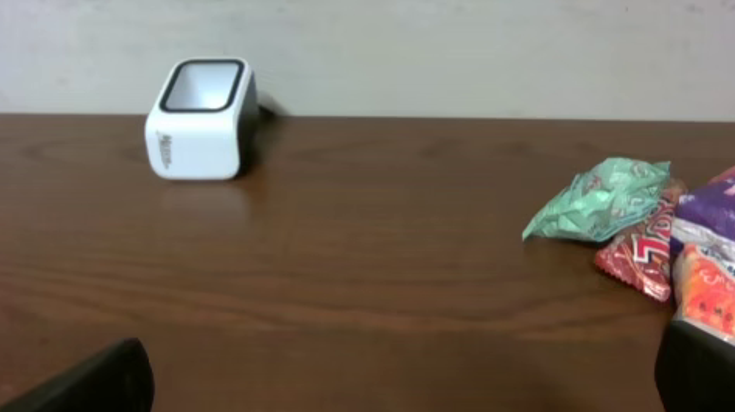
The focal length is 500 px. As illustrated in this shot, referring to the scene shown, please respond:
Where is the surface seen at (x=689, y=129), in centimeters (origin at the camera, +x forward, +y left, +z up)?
(56.0, -37.4, 8.9)

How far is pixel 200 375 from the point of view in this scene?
30.3cm

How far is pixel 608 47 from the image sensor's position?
0.546 metres

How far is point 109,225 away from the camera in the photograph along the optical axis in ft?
1.447

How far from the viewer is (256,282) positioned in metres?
0.372

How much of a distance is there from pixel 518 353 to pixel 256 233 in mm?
229

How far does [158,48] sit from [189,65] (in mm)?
107

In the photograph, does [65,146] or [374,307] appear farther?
[65,146]

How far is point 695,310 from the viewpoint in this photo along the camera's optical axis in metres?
0.287

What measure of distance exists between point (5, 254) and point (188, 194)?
5.78 inches

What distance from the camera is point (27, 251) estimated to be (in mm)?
416

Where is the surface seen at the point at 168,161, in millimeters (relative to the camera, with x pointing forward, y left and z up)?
(489, 190, 43)

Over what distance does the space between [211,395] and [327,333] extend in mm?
76

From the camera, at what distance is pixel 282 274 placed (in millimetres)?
377

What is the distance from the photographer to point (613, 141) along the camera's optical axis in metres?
0.540

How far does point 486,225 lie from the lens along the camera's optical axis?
1.376 ft

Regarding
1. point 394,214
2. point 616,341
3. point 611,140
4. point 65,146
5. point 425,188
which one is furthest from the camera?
point 65,146

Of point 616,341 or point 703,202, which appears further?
point 703,202

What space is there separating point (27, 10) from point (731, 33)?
0.802 meters

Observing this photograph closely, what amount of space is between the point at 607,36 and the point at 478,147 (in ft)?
0.631

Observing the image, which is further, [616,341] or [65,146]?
[65,146]

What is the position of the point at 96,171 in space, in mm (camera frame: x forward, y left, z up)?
(528, 277, 36)

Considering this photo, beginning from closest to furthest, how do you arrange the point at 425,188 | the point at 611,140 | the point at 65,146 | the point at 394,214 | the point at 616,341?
1. the point at 616,341
2. the point at 394,214
3. the point at 425,188
4. the point at 611,140
5. the point at 65,146
